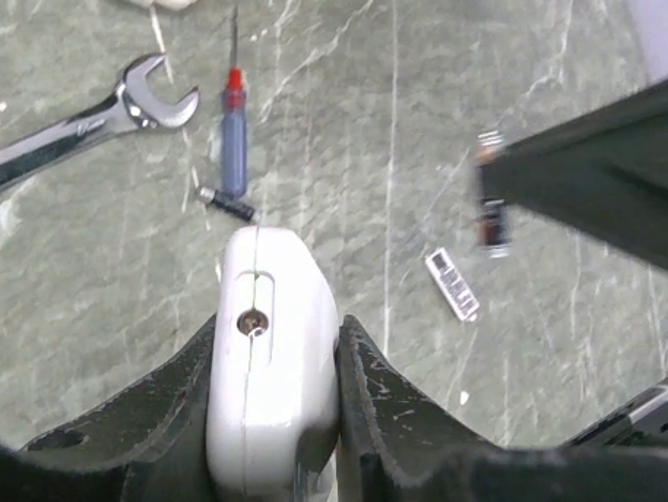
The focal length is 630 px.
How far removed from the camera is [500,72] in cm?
58.5

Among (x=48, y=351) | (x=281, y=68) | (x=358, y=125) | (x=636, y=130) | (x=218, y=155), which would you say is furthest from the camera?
(x=358, y=125)

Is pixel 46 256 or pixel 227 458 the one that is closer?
pixel 227 458

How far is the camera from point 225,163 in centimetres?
39.5

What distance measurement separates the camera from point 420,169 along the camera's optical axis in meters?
0.50

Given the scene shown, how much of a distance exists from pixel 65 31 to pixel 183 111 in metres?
0.08

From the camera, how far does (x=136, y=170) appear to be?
37.0cm

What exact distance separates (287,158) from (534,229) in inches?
10.06

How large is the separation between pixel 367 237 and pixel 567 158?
26.4cm

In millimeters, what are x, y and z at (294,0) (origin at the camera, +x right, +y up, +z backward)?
(-29, 183, -460)

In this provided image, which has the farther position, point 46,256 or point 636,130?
point 46,256

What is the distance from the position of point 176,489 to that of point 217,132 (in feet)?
1.16

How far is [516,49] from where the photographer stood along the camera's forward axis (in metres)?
0.60

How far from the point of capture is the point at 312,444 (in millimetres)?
103

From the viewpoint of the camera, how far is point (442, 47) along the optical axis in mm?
544

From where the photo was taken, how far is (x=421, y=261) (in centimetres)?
48.5

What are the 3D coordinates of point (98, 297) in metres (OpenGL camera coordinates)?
(-0.130, -0.026, -0.344)

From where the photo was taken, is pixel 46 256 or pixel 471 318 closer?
pixel 46 256

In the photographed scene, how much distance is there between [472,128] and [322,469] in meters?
0.47

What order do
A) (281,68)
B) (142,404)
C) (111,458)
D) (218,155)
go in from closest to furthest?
(111,458) → (142,404) → (218,155) → (281,68)

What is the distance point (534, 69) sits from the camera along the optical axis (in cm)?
61.6

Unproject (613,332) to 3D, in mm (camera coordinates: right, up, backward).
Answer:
(267, -78, -610)

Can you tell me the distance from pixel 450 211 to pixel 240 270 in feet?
1.38
